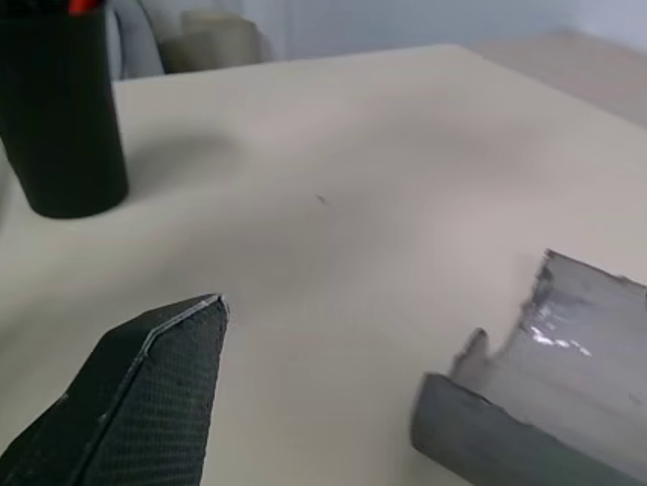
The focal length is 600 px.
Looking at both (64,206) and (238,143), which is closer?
(64,206)

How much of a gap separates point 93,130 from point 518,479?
284 mm

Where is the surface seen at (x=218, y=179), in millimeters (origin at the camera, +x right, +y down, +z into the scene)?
(-70, -43, 415)

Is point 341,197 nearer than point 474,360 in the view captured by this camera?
No

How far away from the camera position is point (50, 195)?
14.31 inches

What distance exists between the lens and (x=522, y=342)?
0.879ft

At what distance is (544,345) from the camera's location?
264 millimetres

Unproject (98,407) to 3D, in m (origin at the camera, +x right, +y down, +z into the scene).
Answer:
(-0.024, 0.018, 0.065)

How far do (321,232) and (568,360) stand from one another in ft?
0.524

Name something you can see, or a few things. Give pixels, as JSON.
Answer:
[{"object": "black cup", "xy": [43, 102]}]

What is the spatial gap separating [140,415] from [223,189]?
34.1 cm

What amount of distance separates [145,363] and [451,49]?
69.6 centimetres

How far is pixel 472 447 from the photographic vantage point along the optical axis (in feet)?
0.667

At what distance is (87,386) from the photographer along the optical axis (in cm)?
6.8

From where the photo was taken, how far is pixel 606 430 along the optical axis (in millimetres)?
225

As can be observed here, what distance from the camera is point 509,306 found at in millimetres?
290

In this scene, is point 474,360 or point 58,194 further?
point 58,194

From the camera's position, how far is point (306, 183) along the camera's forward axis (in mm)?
408
